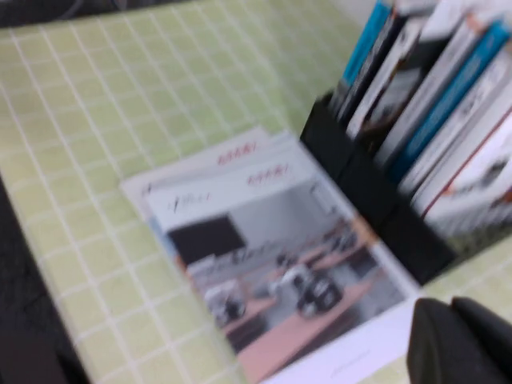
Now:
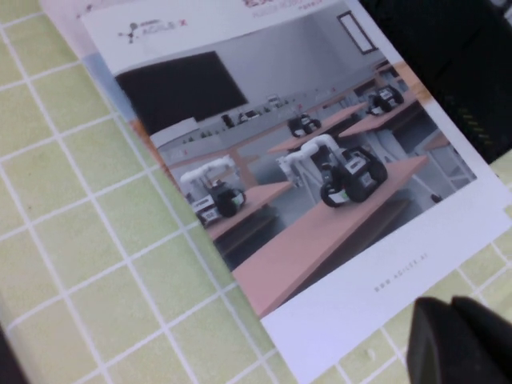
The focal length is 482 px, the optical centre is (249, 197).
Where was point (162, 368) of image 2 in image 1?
out of view
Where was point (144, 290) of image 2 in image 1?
[182, 365]
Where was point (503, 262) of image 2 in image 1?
hidden
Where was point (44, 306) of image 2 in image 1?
[121, 371]
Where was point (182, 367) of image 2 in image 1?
out of view
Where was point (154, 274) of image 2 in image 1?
[189, 355]
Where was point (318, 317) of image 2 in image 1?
out of view
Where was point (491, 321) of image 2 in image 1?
on the gripper
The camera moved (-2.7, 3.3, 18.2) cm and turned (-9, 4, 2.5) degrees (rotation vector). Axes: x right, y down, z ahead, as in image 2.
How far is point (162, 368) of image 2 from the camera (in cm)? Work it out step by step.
Match in image 1: out of view, so can't triangulate
Depth by eye ≈ 28.4 cm
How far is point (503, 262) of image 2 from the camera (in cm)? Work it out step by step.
Match in image 1: hidden, so can't triangulate
Depth by eye ≈ 36.2 cm
